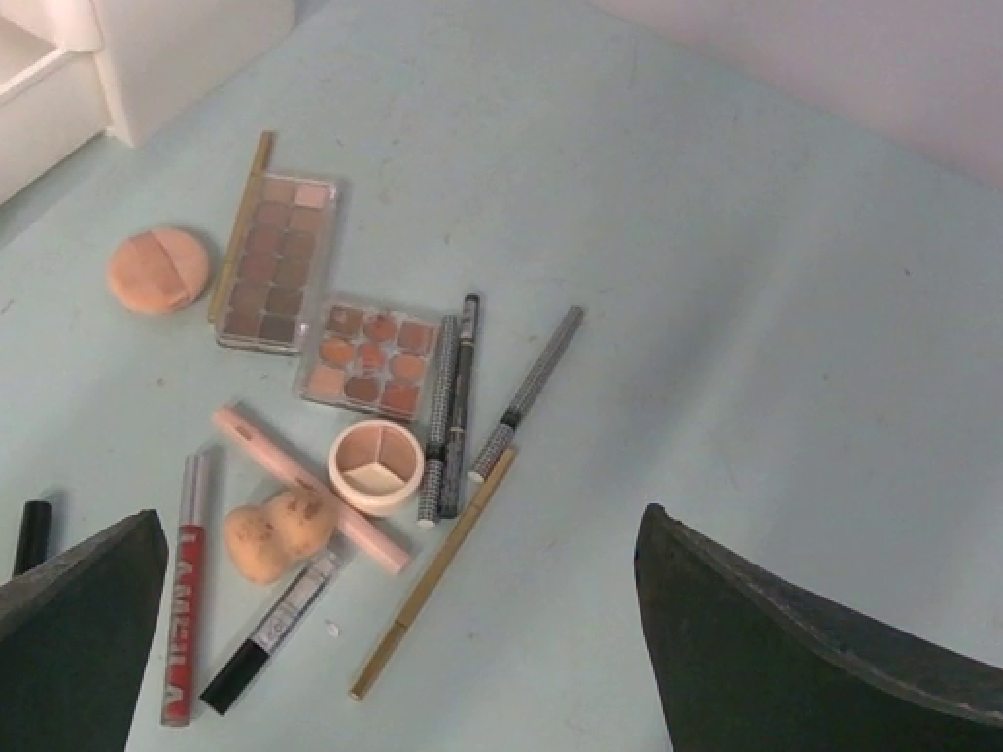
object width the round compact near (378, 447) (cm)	5.0
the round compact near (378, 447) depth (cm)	43.4
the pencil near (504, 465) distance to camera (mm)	446
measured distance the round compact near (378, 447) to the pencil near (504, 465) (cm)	6.8
